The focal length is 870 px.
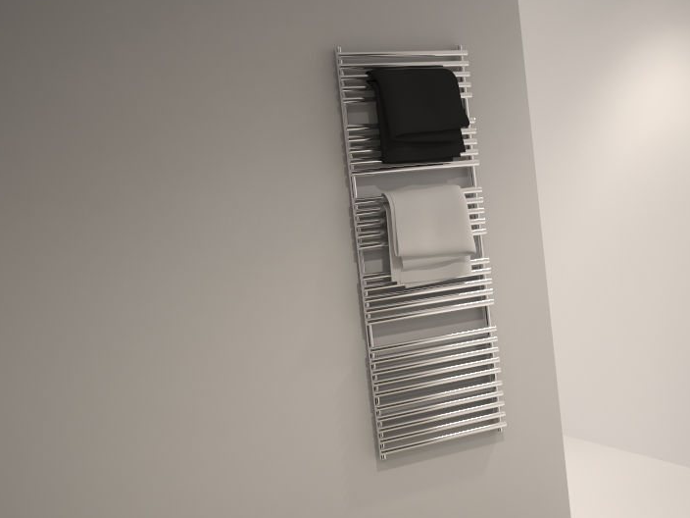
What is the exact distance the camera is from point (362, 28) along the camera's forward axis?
108 inches

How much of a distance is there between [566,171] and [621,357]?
3.47 ft

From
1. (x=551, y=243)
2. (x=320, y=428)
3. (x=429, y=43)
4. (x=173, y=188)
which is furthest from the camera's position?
(x=551, y=243)

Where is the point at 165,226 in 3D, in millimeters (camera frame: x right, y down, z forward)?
(-512, -93, 2467)

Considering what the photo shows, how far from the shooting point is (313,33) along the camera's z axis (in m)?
2.67

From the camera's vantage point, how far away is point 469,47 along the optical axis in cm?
291

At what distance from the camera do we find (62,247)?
235 centimetres

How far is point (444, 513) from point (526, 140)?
1.28 m

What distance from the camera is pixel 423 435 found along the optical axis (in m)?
2.82

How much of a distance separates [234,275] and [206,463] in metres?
0.55

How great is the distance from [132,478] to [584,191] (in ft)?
10.3

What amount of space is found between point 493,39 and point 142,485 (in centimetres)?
182

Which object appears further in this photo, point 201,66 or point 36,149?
point 201,66

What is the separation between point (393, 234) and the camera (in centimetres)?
268

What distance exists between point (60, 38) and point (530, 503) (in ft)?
6.94

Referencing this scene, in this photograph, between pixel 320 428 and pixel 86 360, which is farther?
pixel 320 428

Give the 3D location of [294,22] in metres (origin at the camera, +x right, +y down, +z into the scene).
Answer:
(-0.15, -0.72, 2.64)

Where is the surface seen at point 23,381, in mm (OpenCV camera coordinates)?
(-857, 325, 2299)

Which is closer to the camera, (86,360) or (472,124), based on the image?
(86,360)

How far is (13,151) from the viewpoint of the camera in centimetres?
230

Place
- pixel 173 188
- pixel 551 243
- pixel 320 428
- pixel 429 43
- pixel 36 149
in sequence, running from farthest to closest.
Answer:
pixel 551 243
pixel 429 43
pixel 320 428
pixel 173 188
pixel 36 149

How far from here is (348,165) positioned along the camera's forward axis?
2695 millimetres

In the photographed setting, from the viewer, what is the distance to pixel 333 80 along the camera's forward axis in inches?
106
